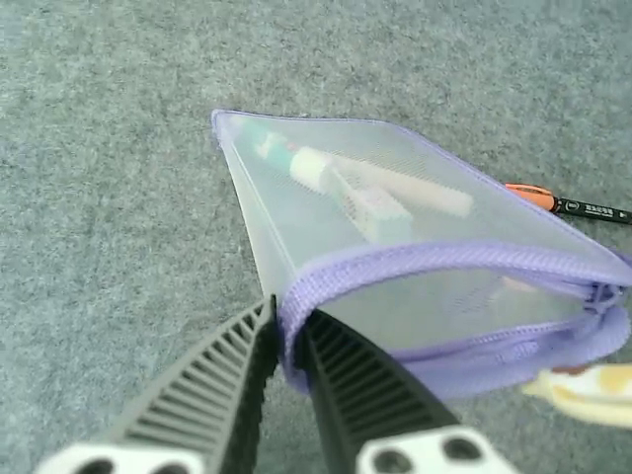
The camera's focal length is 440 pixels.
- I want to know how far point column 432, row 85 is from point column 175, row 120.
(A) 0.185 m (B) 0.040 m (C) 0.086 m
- A
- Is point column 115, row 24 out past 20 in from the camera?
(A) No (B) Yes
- A
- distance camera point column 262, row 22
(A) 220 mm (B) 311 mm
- B
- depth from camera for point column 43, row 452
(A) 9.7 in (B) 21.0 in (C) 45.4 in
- A
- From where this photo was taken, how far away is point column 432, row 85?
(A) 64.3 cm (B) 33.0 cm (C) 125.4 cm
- B
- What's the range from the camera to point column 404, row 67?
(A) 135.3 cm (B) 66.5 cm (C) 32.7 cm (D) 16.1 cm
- C
